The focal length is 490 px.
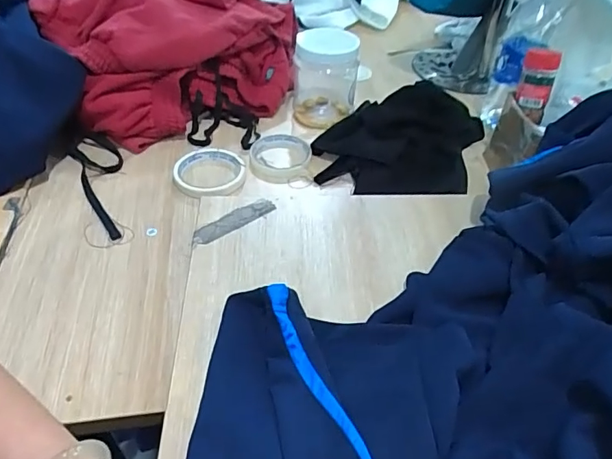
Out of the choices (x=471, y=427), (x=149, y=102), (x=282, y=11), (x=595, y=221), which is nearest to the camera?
(x=471, y=427)

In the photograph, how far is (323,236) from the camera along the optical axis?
1.723 ft

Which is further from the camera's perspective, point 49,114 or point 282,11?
point 282,11

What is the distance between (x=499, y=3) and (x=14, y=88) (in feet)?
2.41

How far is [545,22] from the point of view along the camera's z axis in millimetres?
683

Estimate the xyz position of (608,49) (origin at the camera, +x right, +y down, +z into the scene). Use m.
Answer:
(0.455, -0.271, 0.739)

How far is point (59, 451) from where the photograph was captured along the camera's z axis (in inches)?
10.91

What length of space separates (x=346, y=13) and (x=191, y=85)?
49.4 centimetres

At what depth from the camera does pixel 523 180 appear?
481 millimetres

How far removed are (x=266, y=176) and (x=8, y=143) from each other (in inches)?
12.85

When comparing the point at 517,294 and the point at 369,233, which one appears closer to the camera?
the point at 517,294

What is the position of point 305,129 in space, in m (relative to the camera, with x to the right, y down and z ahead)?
(-0.001, -0.154, 0.744)

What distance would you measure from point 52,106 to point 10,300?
0.26 metres

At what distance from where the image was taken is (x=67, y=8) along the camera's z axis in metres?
0.68

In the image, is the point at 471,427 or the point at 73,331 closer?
the point at 471,427

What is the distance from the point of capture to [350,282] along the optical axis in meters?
0.48

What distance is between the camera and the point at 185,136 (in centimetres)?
71.2

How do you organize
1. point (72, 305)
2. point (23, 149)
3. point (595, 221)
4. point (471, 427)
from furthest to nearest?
1. point (23, 149)
2. point (72, 305)
3. point (595, 221)
4. point (471, 427)

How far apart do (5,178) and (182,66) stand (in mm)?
276

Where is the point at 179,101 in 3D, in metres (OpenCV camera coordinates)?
(-0.186, -0.187, 0.705)

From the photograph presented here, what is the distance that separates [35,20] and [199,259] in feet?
1.58

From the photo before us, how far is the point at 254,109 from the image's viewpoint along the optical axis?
755 millimetres

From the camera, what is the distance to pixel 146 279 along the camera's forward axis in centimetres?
52.7
